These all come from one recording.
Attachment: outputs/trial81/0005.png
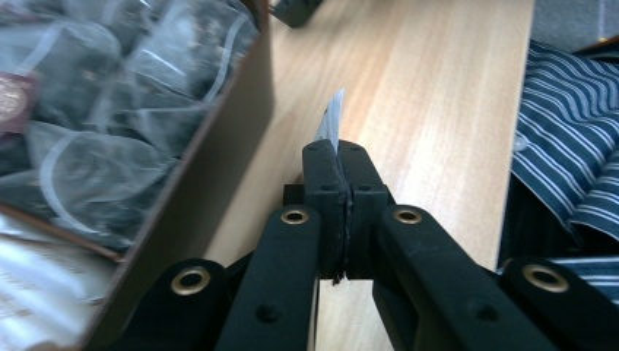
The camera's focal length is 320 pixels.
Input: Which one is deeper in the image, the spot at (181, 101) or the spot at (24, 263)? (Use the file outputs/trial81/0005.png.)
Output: the spot at (181, 101)
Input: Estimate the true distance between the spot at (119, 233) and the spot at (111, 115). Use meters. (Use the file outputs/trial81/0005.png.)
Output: 0.042m
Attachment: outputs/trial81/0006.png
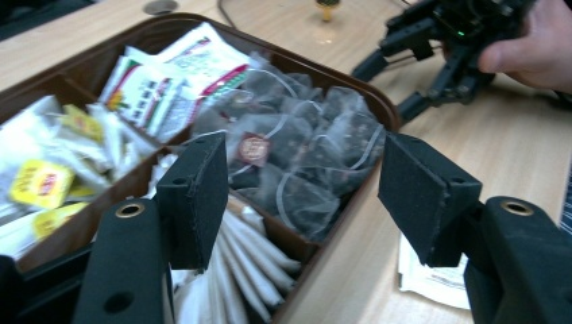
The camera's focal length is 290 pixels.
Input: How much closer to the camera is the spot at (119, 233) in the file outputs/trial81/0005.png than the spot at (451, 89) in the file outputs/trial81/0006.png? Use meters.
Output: 0.141m
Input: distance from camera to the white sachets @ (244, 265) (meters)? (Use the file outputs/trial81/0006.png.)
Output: 0.148m
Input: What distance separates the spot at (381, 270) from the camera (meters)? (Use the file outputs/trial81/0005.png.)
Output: 0.081m
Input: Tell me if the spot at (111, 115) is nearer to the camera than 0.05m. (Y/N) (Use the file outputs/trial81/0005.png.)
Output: N
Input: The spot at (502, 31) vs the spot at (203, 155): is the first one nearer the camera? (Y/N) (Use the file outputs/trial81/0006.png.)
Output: N
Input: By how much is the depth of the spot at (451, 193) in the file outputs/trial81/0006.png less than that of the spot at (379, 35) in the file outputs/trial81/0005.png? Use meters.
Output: 0.131m
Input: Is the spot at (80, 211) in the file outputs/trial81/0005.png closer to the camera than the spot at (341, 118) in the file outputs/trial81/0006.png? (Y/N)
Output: Y
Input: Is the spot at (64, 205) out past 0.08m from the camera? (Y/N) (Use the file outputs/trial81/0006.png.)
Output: Y
